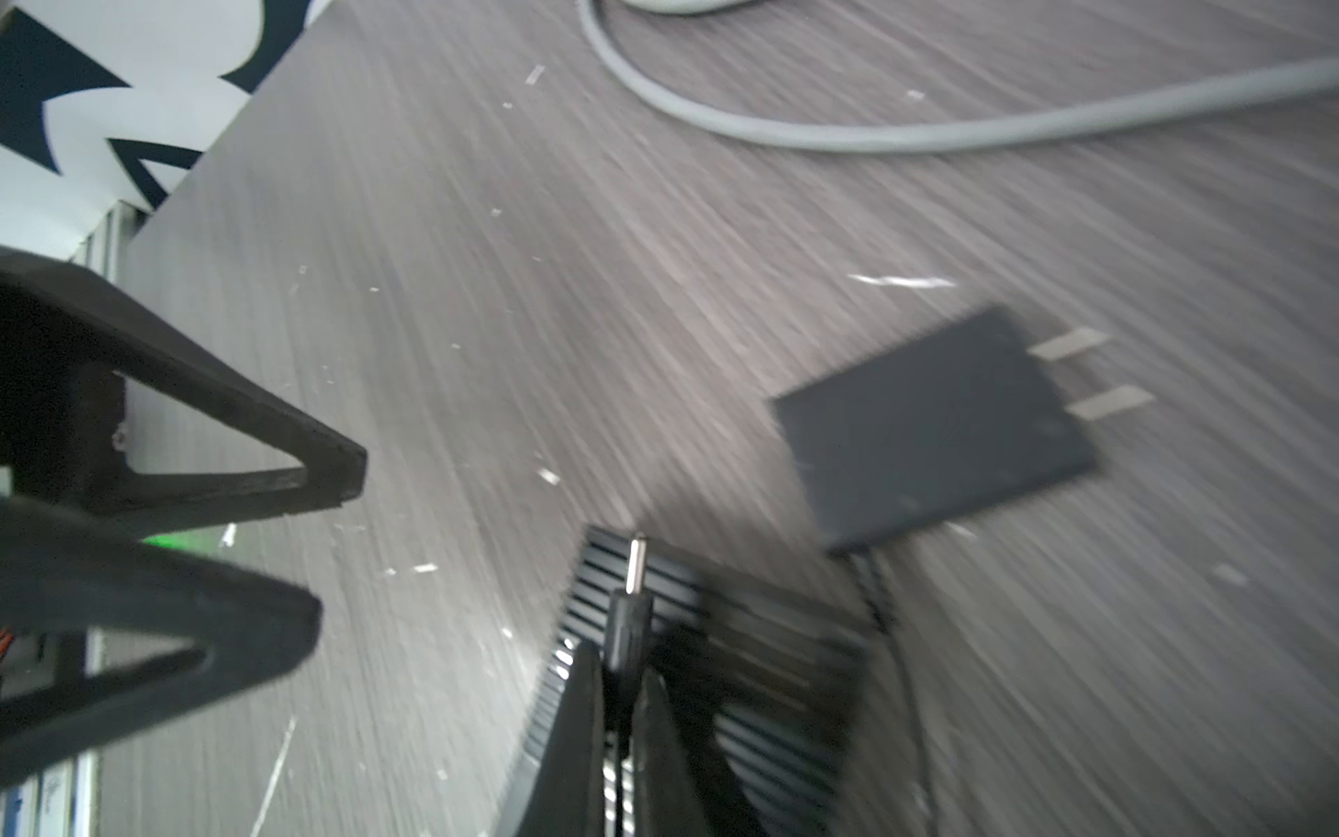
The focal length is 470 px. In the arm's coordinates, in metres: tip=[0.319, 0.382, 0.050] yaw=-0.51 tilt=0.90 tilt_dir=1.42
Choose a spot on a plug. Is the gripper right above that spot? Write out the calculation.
Plug: pixel (628, 602)
Where the gripper would land: (636, 689)
Gap right in the picture ≈ 0.007 m
Gap up in the picture ≈ 0.016 m
Picture right, in the arm's axes = (cos(yaw), sin(yaw)) = (cos(-0.51), sin(-0.51)) = (0.873, -0.488)
Picture up, in the arm's axes = (-sin(yaw), cos(yaw)) = (0.488, 0.873)
Move = gap right × picture right + gap up × picture up = 0.007 × (0.873, -0.488) + 0.016 × (0.488, 0.873) = (0.014, 0.011) m
Target = tip + move = (0.319, 0.382) + (0.014, 0.011) = (0.333, 0.393) m
Length of the move = √(0.014² + 0.011²) = 0.018 m
Lined up (within 0.02 m)? 0.018 < 0.02, so yes
